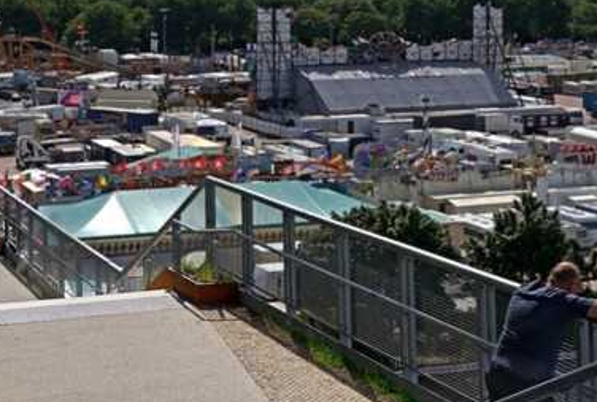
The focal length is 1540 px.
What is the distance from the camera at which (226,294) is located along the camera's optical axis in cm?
1128

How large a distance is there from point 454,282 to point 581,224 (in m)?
35.4

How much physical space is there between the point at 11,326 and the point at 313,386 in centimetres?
256

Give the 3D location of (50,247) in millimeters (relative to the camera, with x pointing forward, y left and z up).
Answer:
(16764, 2719, -501)

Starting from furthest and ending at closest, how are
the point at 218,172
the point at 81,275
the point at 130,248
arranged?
the point at 218,172 → the point at 130,248 → the point at 81,275

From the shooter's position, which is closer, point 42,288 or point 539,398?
point 539,398

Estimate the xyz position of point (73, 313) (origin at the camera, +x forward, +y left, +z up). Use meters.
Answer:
(11.00, 1.61, -0.81)

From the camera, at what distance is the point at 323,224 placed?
385 inches

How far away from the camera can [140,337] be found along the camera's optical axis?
1036 cm

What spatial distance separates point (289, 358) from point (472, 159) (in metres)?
56.1

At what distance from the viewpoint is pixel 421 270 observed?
850 cm

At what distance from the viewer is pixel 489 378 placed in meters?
6.74

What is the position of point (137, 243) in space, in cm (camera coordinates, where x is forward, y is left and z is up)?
(2834, 297, -79)

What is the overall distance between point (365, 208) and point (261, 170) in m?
23.3

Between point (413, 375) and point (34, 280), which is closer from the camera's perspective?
point (413, 375)

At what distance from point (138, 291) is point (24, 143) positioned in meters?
57.3

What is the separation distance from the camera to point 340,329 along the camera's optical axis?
9635 millimetres

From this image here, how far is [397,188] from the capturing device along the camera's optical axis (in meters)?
53.5

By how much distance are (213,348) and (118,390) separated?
107cm

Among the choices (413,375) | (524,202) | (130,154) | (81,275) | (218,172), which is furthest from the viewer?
(130,154)

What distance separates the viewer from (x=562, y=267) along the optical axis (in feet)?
22.7

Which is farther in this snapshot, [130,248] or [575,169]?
[575,169]

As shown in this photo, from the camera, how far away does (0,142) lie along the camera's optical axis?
75.5 meters
